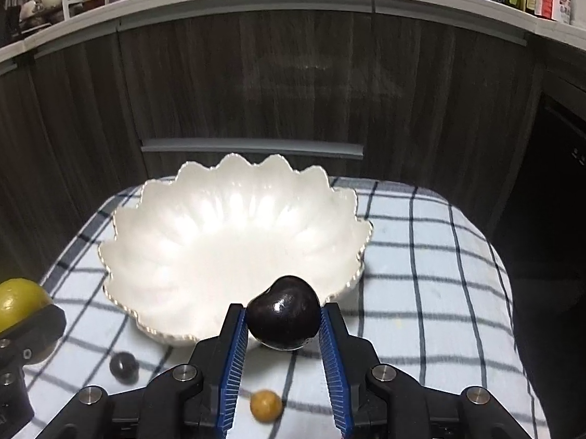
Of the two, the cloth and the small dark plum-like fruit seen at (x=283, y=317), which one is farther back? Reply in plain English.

The cloth is more distant.

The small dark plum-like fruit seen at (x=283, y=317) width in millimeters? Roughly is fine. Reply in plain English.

28 millimeters or so.

